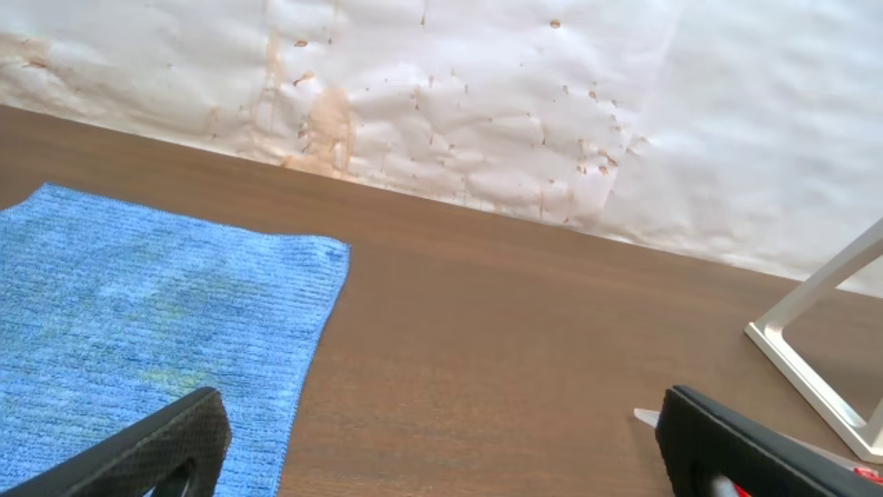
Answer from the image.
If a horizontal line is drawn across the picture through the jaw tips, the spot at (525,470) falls below it.
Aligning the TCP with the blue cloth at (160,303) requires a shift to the left.
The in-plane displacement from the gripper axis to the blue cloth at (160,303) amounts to 213 millimetres to the left and 107 millimetres down.
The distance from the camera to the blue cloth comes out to 328 millimetres.
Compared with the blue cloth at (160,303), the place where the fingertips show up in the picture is lower.
